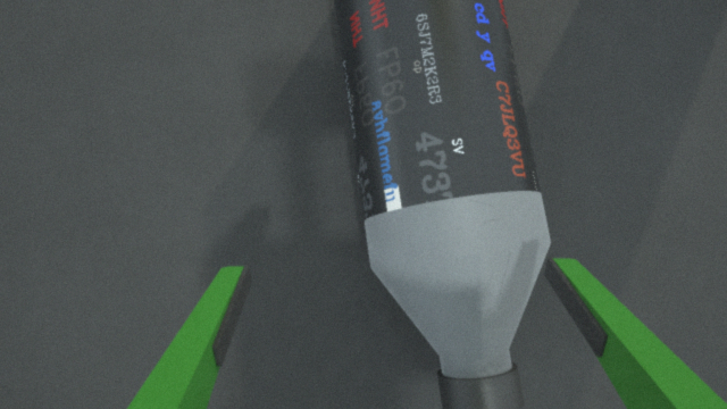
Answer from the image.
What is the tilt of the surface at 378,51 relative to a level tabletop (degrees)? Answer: Around 37 deg.
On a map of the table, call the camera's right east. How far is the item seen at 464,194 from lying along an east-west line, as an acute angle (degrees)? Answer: Around 82 deg.
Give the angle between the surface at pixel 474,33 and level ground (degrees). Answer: Around 21 deg.
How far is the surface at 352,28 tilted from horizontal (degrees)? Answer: Around 57 deg.
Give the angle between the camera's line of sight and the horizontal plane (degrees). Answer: Around 82 deg.
